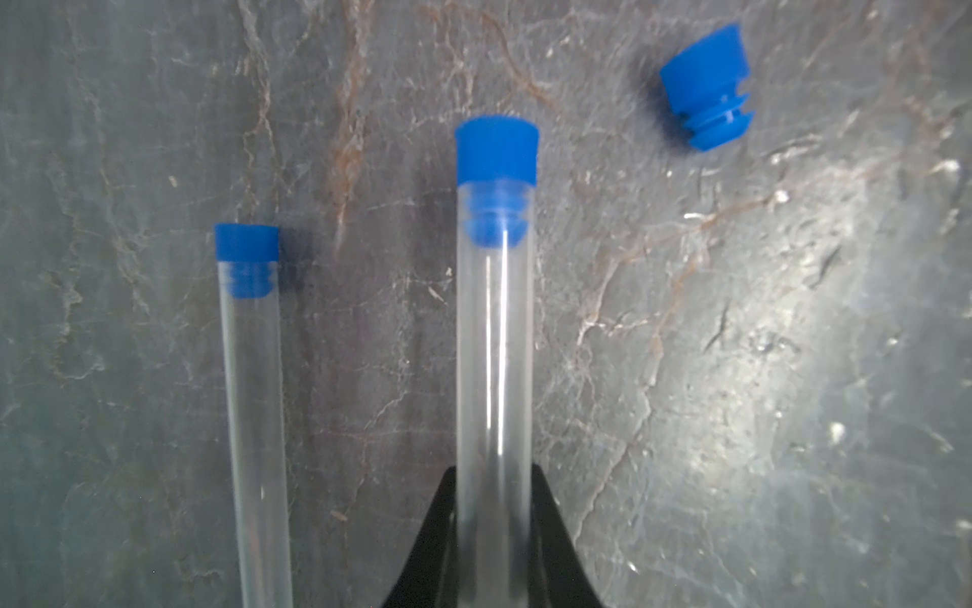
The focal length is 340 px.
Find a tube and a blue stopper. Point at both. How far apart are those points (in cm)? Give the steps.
Tube: pixel (247, 254), depth ≈ 10.0 cm
Blue stopper: pixel (706, 70), depth ≈ 7.4 cm
Difference in the image plane ≈ 12.3 cm
Depth difference = 10.0 - 7.4 = 2.6 cm
Straight-line distance = sqrt(difference in the image plane^2 + depth difference^2) = sqrt(12.3^2 + 2.6^2) = 12.6 cm
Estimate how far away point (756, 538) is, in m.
0.09
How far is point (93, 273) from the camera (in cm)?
12.6
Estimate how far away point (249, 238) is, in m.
0.10
